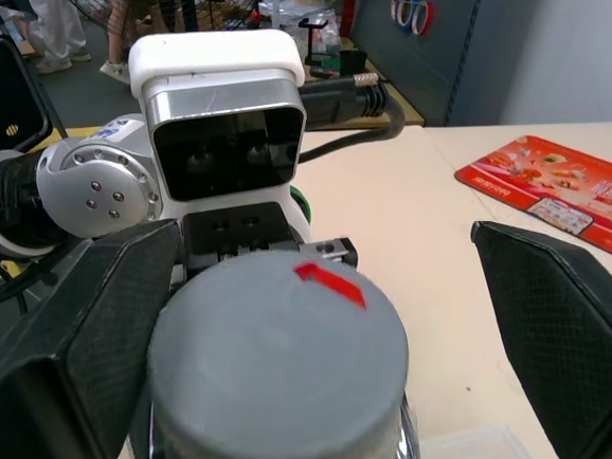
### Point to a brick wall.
not in the image

### State how much farther from the camera point 572,214 is than point 395,335. No need to be exact.
40 centimetres

### Any lid in view? Yes or no?
yes

### Point 111,409 vs point 227,91: is the first one nearer the camera? Yes or no?
yes

